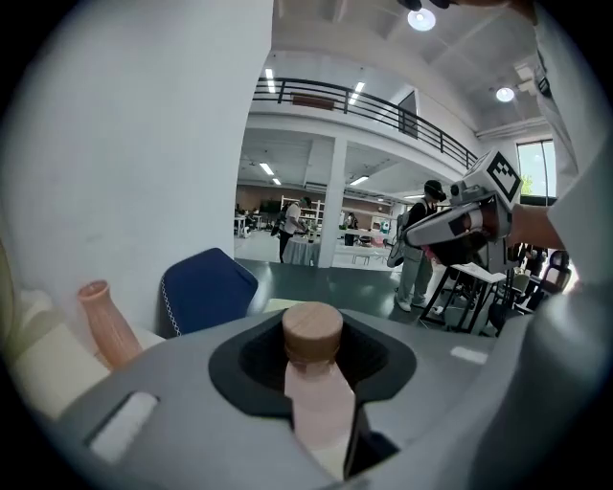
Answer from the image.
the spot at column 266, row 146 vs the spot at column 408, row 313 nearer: spot at column 408, row 313
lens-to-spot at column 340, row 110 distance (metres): 2.1
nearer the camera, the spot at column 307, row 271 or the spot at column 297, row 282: spot at column 297, row 282
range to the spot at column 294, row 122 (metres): 2.0
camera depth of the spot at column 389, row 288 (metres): 2.1
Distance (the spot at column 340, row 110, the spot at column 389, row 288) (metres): 3.3
